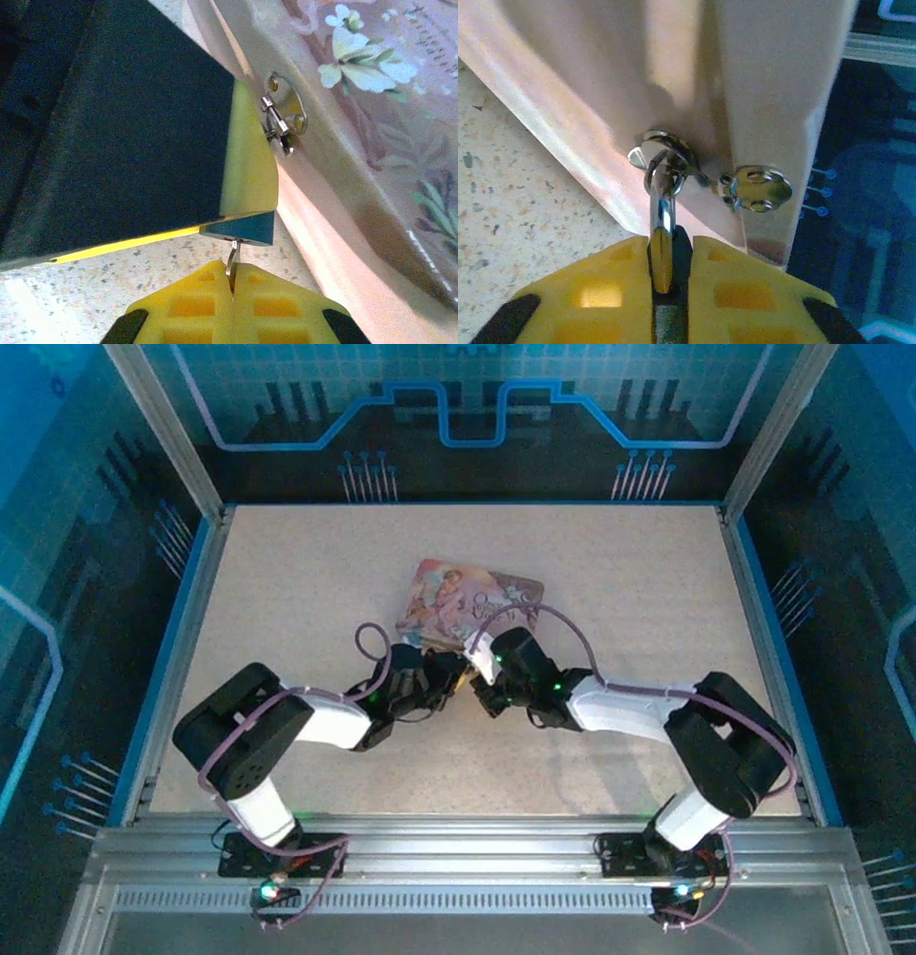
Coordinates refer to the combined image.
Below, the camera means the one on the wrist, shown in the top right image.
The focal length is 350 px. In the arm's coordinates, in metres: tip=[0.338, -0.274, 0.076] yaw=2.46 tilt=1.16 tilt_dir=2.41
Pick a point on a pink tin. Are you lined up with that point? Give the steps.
Pink tin: pixel (557, 47)
Where the gripper would land, going straight down: (494, 192)
Gap right in the picture ≈ 0.005 m
Gap up in the picture ≈ 0.051 m
Picture right, in the arm's axes = (cos(yaw), sin(yaw)) = (cos(2.46), sin(2.46)) = (-0.777, 0.630)
Picture up, in the arm's axes = (-sin(yaw), cos(yaw)) = (-0.630, -0.777)
Move = gap right * picture right + gap up * picture up = 0.005 * (-0.777, 0.630) + 0.051 * (-0.630, -0.777) = (-0.036, -0.036) m
New position = tip + move = (0.338, -0.274) + (-0.036, -0.036) = (0.302, -0.310) m
Length of the move = sqrt((-0.036)^2 + (-0.036)^2) = 0.051 m
Lined up (within 0.02 m)? 0.051 >= 0.02, so no
